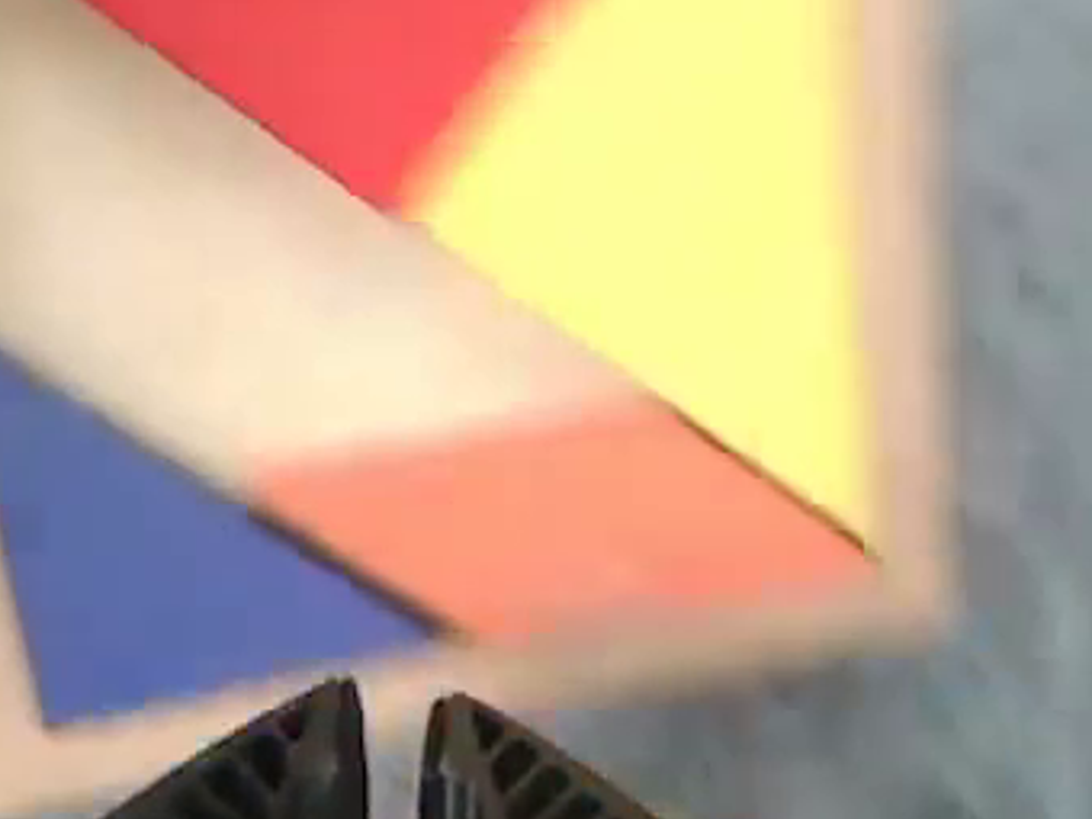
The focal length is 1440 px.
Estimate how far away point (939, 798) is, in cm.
20.0
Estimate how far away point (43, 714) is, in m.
0.172
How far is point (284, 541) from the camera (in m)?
0.171
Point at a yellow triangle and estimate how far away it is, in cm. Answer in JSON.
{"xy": [650, 168], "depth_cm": 16.4}
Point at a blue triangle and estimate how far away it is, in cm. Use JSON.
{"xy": [155, 592], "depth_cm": 17.0}
